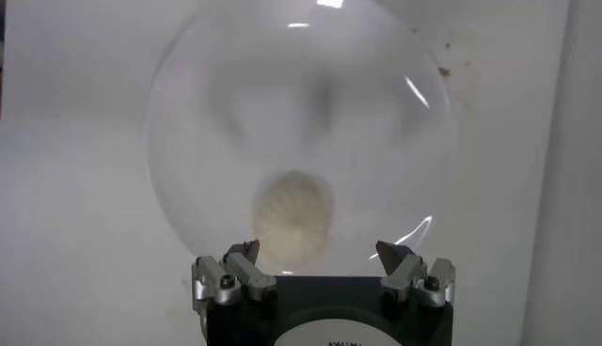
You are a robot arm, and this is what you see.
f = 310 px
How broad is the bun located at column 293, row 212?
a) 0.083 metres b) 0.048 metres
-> a
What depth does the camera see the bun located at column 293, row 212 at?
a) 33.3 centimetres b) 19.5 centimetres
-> a
